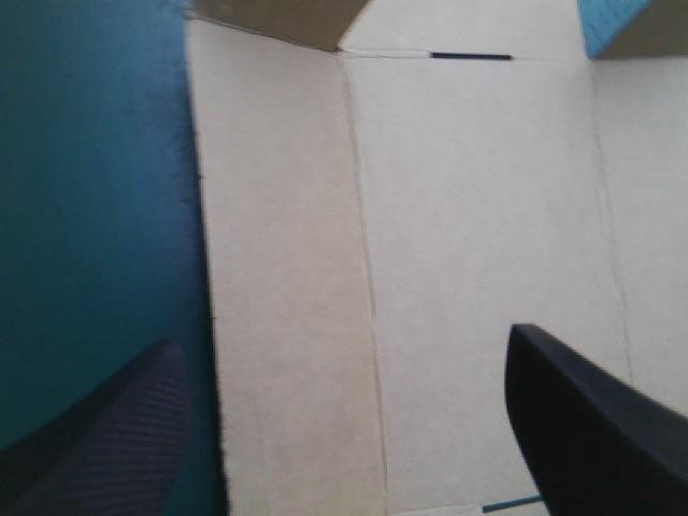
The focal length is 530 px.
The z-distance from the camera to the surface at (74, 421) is 84mm.
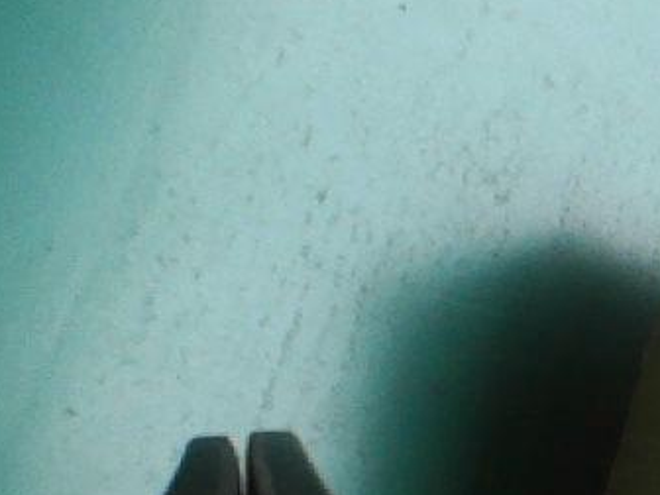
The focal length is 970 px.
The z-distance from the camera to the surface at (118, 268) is 303mm.
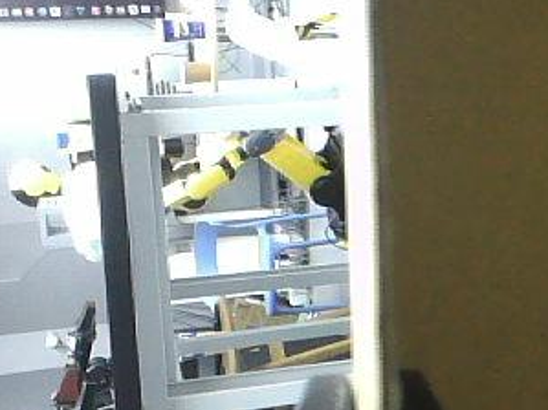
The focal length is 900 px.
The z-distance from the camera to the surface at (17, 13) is 5527mm.
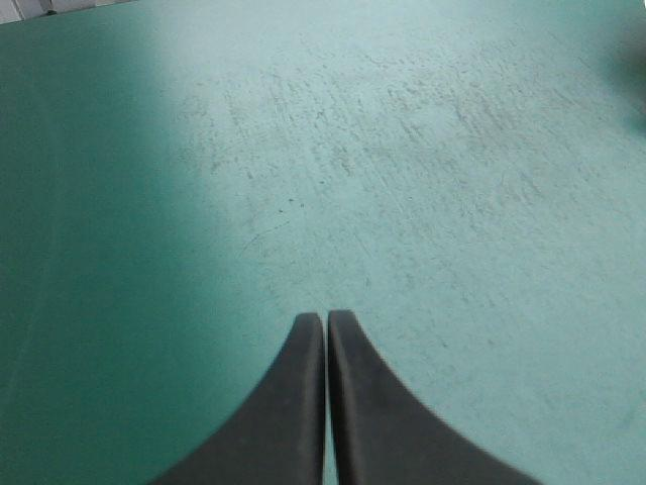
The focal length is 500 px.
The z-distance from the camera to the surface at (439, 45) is 522mm.
